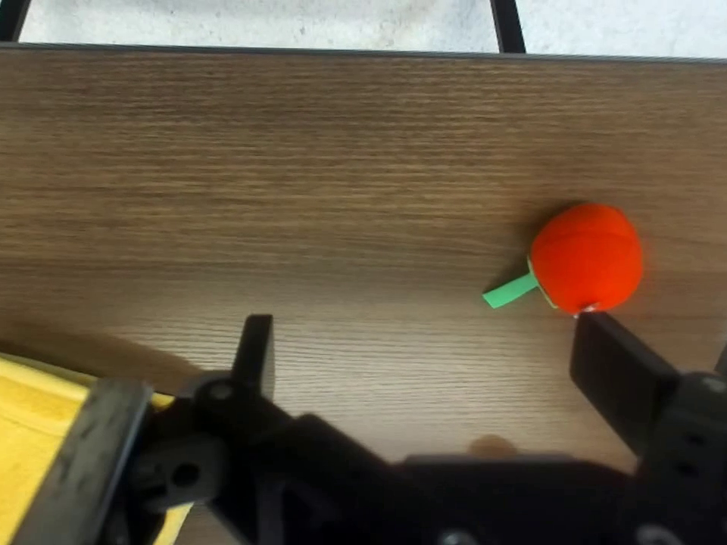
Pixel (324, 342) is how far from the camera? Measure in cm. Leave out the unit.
33.0
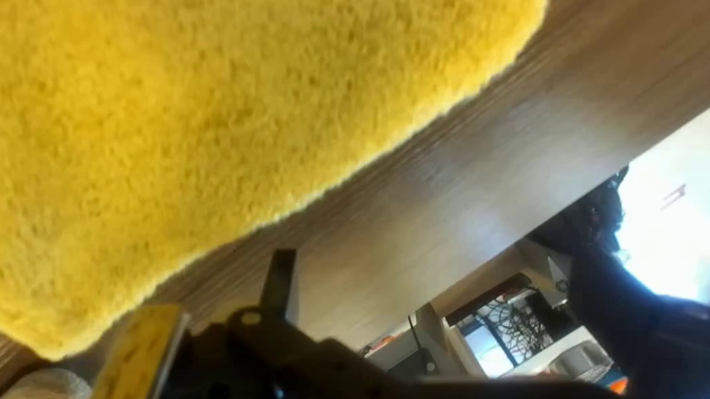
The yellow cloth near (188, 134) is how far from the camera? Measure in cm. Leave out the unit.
14.1
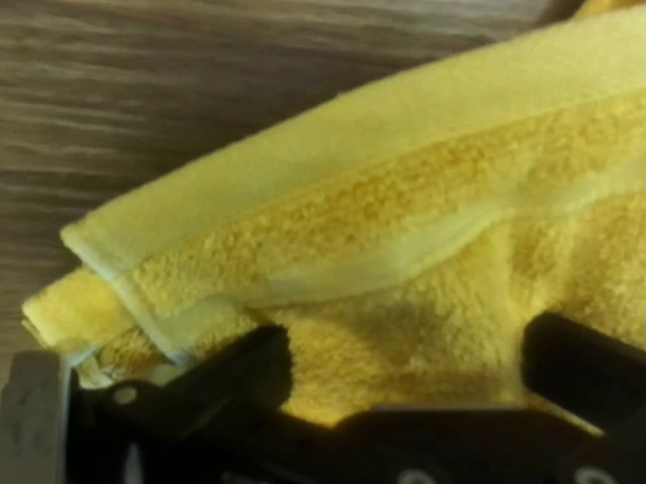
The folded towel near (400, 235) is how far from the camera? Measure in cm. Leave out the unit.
12.0
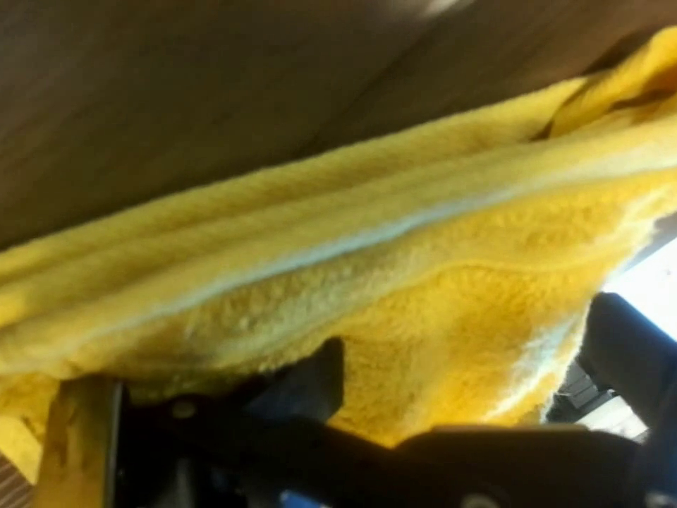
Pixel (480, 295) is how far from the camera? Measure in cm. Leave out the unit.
13.2
